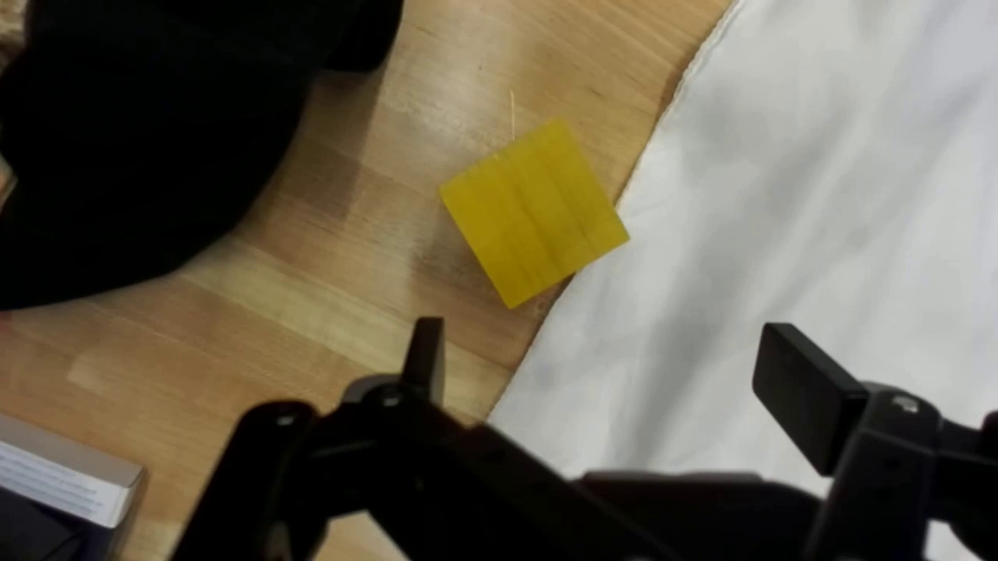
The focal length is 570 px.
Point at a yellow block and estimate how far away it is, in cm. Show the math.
Location: (528, 203)
Edge pixels: (472, 248), (595, 177)
Apparent span = √((595 - 472)² + (248 - 177)²) = 142 px
Real span ≈ 4.9 cm
Distance = focal length · real span / apparent span = 570 · 4.9 / 142 = 19.7 cm
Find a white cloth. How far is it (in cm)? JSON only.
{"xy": [808, 201], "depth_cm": 24.7}
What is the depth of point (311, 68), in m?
0.167
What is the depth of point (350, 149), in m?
0.240
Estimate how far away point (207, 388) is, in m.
0.253
